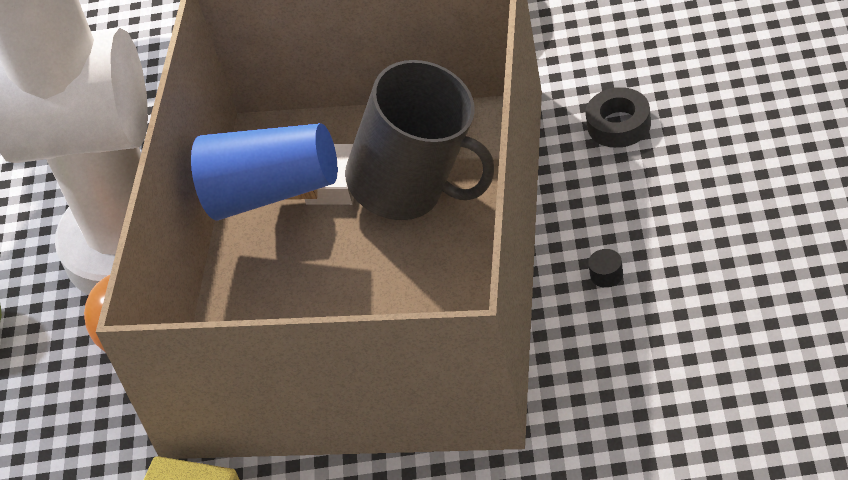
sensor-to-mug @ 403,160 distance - 1.43 m
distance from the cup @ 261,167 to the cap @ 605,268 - 0.30 m
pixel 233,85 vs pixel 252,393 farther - pixel 233,85
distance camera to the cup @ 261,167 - 1.42 m
